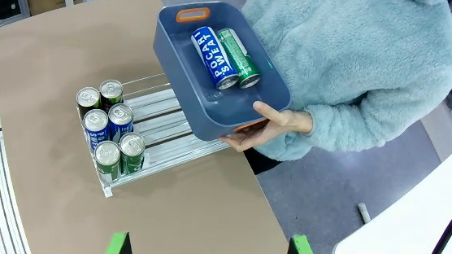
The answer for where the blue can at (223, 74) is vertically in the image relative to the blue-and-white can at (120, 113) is up.
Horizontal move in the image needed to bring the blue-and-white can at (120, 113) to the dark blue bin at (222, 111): right.
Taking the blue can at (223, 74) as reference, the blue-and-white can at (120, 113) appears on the left side in the photo.
